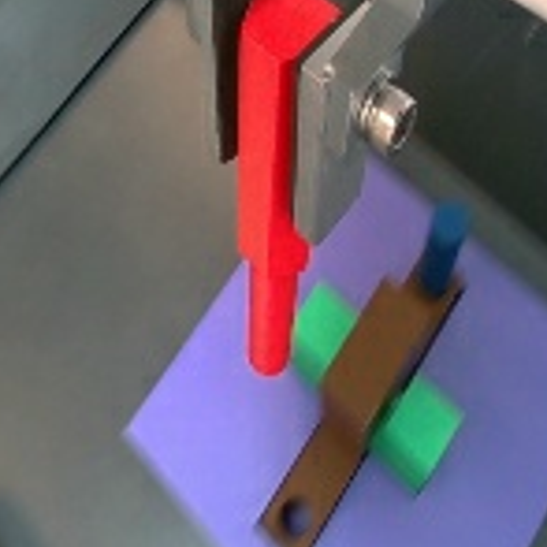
Does the camera see the spot at [65, 158] at a greater distance than the spot at [295, 191]? (Y/N) Answer: Y.
Find the depth of the spot at [68, 351]. I need it in mm. Answer: 465
Find the real distance, not the image one, between the spot at [65, 158] and the spot at [236, 42]. I need it in mm. Answer: 428
Is it the case that the spot at [262, 135] is closer to the camera than the spot at [340, 452]? (Y/N) Answer: Y.
Is the spot at [236, 42] in excess of 300 millimetres from the lens? (Y/N) Answer: N.
